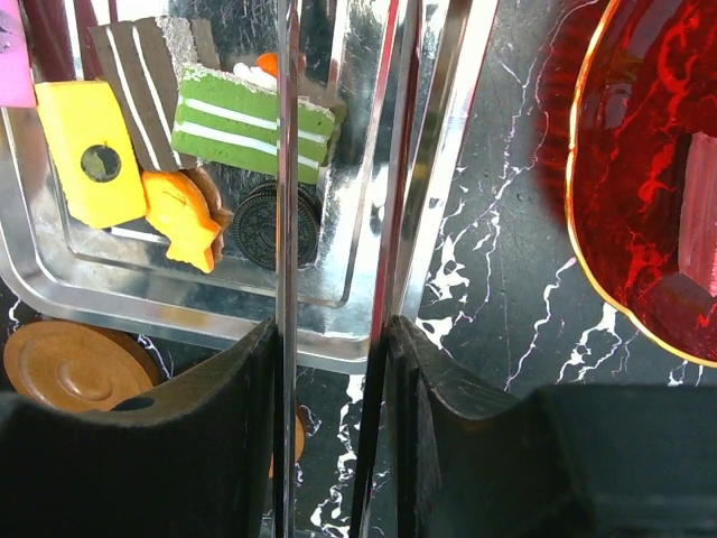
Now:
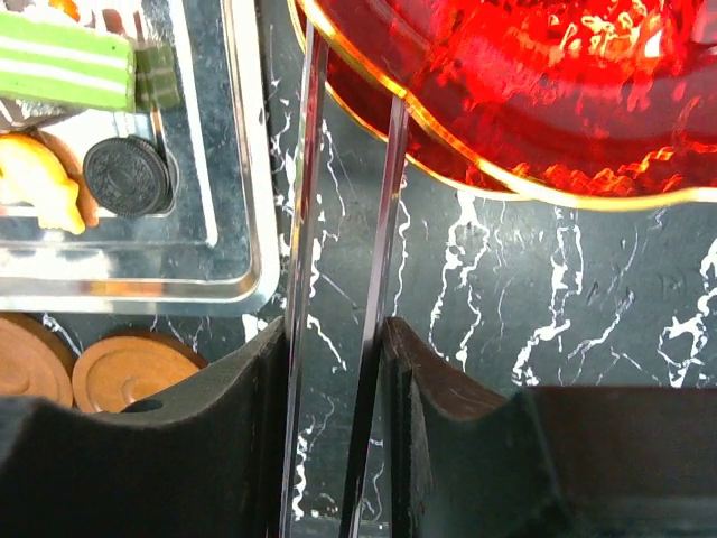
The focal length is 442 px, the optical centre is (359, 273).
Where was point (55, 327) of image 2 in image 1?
[149, 346]
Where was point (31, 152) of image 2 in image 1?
[184, 192]
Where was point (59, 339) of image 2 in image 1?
[151, 357]
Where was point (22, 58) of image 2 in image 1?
[233, 125]
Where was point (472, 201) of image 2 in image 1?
[616, 312]
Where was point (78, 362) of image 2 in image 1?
hidden
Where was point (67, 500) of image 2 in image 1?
on the gripper
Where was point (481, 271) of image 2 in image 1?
[600, 372]
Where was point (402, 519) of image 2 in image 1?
on the gripper
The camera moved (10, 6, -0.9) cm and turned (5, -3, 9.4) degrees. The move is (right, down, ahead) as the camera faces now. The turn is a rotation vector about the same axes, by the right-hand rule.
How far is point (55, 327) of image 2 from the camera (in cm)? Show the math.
In image 1: (149, 346)
Lens distortion: small
Without the rotation = (149, 346) rotated by (-5, 3, -9.4) degrees = (190, 416)
Shift in x = 190 - 55 = 135 px
Pixels from centre = 190 - 359 = -169 px
Depth = (focal length * move right - pixels from centre * move ahead) / shift = (442 * 10 - (-169) * (-0.9)) / 135 = (4420 - 152.1) / 135 = 4267.9 / 135 = 31.6 cm
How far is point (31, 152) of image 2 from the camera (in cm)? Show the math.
In image 1: (184, 192)
Lens distortion: small
Without the rotation = (184, 192) rotated by (-5, 3, -9.4) degrees = (204, 259)
Shift in x = 204 - 31 = 173 px
Pixels from centre = 204 - 359 = -155 px
Depth = (focal length * move right - pixels from centre * move ahead) / shift = (442 * 10 - (-155) * (-0.9)) / 173 = (4420 - 139.5) / 173 = 4280.5 / 173 = 24.7 cm
